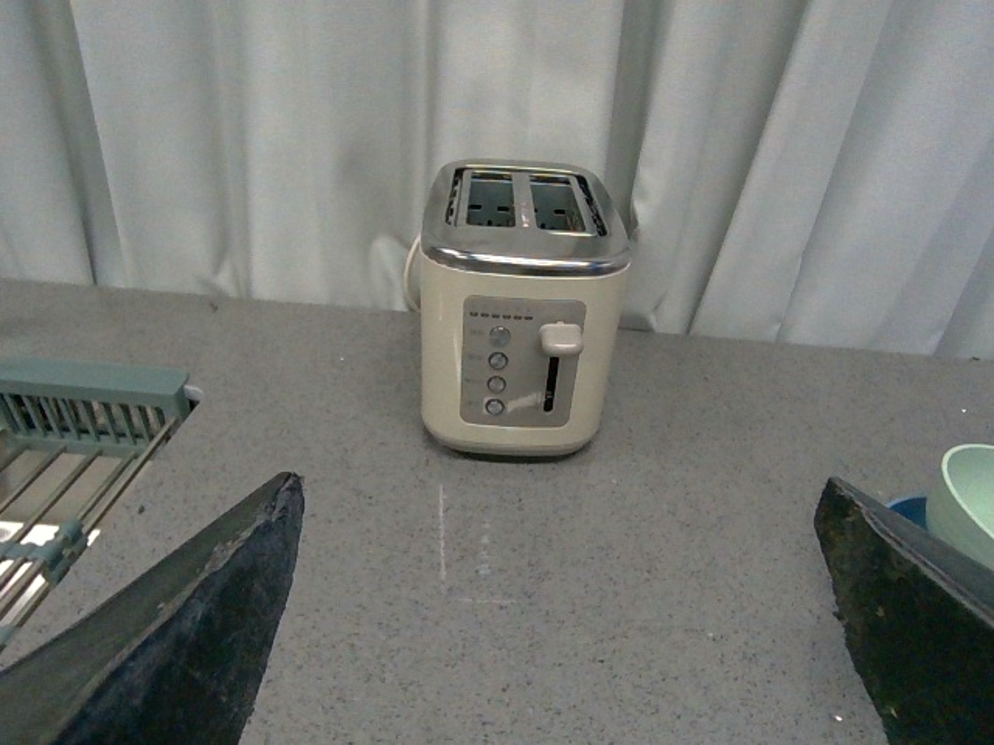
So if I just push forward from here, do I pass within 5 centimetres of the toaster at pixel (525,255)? No
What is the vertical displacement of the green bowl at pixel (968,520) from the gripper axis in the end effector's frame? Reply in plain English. 15.4 centimetres down.
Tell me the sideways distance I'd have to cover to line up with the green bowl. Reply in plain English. 23.3 centimetres right, roughly.
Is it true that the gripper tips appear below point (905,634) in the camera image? No.
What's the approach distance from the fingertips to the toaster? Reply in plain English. Still 31.8 centimetres.
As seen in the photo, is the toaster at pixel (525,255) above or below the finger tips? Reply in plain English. The toaster at pixel (525,255) appears above the finger tips in the photo.
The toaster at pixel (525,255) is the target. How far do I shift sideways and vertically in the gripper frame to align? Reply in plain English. Go 0.9 centimetres right and 6.6 centimetres down.
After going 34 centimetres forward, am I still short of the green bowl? No
